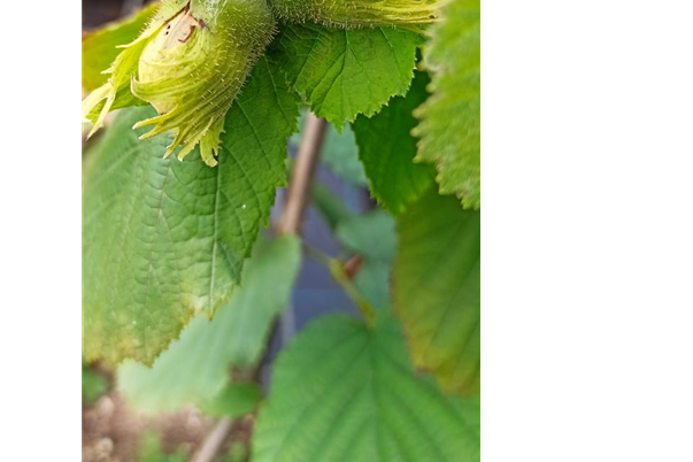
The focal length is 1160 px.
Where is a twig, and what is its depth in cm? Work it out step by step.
Position in the image: (302, 175)
Endpoints: (287, 232), (317, 117)
Apparent size = sqrt((317 - 287)^2 + (232 - 117)^2) = 119 px
Physical size ≈ 3.0 cm
Depth = focal length * physical size / apparent size = 1160 * 3.0 / 119 = 29.2 cm
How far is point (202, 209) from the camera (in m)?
0.22
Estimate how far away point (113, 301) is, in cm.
23.2
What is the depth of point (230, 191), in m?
0.22
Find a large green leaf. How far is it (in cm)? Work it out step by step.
Position in the image: (177, 222)
Endpoints: (85, 353), (276, 79)
Apparent size = sqrt((276 - 85)^2 + (353 - 79)^2) = 334 px
Physical size ≈ 6.5 cm
Depth = focal length * physical size / apparent size = 1160 * 6.5 / 334 = 22.6 cm
